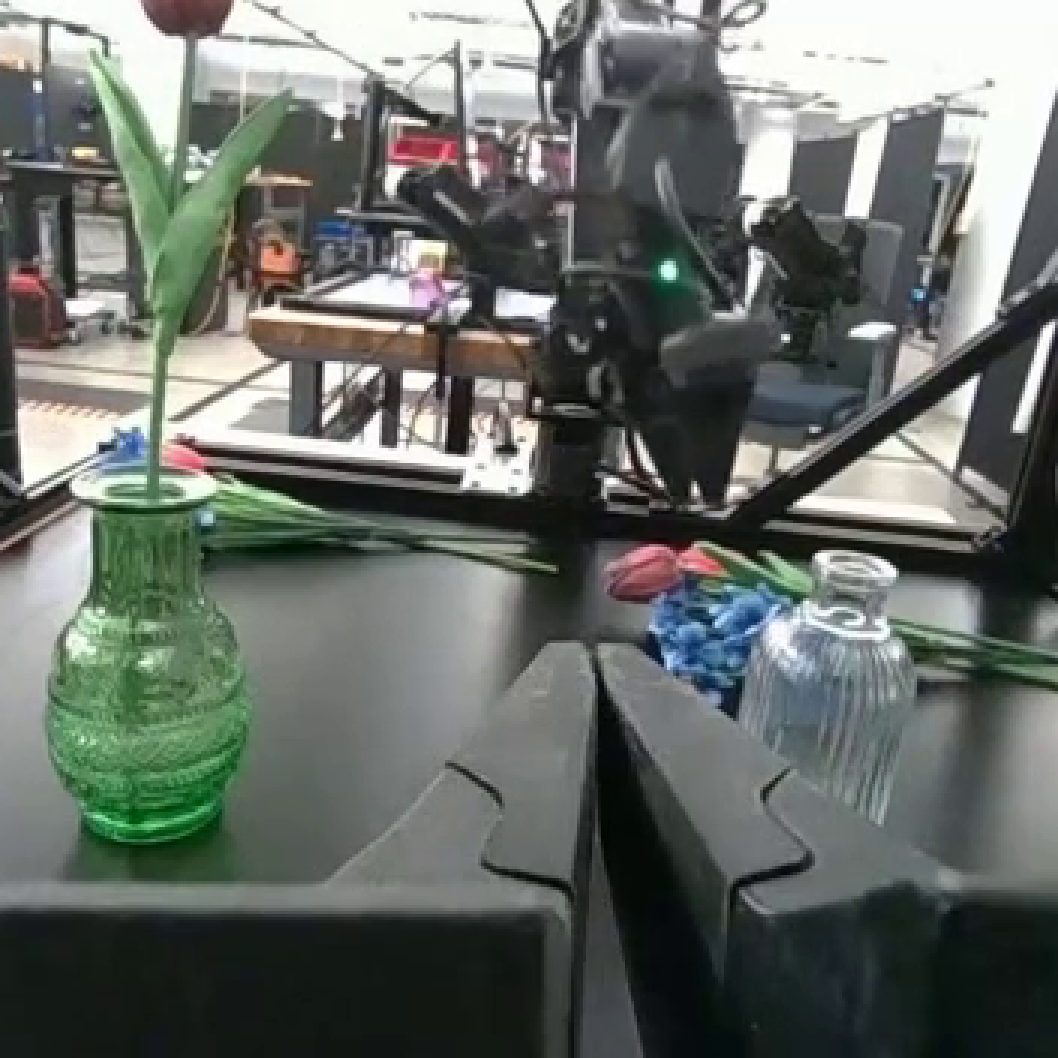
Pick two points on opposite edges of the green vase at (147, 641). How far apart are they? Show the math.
Physical size ≈ 13.2 cm
Endpoints: (147, 485), (147, 840)
Apparent size = 840 - 485 = 355 px
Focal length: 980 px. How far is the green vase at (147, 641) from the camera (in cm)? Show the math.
Distance = focal length × physical size / apparent size = 980 × 13.2 / 355 = 36.4 cm
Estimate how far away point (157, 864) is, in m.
0.360
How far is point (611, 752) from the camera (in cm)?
8.8
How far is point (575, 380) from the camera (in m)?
0.739
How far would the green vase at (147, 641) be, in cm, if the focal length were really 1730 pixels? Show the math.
Distance = focal length × physical size / apparent size = 1730 × 13.2 / 355 = 64.3 cm
